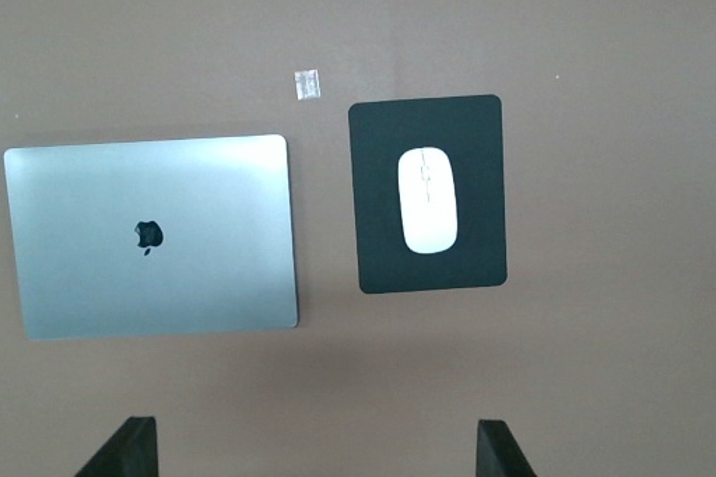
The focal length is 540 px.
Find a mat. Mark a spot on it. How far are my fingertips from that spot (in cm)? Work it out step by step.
Where the fingertips would meet: pixel (318, 432), depth ≈ 16.4 cm
Mat: pixel (382, 258), depth ≈ 59.6 cm
Ahead = object depth − fingertip depth = 59.6 − 16.4 = 43.2 cm
Right of the fingertips ≈ 4.3 cm
Down from the fingertips ≈ -2.8 cm
Total distance = √(ahead² + right² + down²) = √(43.2² + 4.3² + (-2.8)²) = 43.5 cm
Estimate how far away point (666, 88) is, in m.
0.575
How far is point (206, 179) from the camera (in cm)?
58.1
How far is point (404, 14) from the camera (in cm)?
56.7
